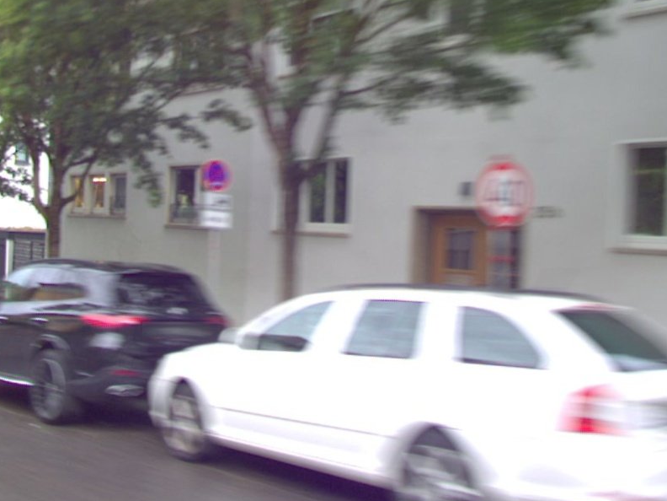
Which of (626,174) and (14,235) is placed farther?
(14,235)

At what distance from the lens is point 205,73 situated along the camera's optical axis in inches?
518

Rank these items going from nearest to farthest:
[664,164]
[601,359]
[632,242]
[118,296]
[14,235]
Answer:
1. [601,359]
2. [118,296]
3. [632,242]
4. [664,164]
5. [14,235]

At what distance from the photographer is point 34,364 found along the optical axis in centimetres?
847

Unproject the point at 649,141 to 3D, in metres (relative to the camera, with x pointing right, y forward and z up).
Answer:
(3.93, 10.88, 1.33)

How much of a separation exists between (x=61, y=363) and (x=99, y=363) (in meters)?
0.55

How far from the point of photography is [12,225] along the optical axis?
93.5 ft

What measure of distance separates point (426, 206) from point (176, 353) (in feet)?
23.0

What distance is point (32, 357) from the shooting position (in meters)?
8.71

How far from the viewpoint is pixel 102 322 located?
7.62m

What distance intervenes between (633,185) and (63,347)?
23.9ft

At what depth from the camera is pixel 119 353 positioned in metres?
7.75

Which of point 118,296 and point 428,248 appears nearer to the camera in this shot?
point 118,296

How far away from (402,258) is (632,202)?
3817mm

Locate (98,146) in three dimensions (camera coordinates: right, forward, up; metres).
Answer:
(-3.96, 13.82, 1.70)

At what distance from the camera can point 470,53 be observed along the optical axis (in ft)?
26.4

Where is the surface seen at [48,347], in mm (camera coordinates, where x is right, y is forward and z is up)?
(-2931, 8418, -967)

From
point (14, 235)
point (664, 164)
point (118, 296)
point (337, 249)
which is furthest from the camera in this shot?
point (14, 235)

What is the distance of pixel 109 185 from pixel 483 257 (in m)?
14.8

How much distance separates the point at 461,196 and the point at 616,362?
8385mm

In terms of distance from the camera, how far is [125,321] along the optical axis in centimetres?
789

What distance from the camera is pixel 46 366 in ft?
27.3
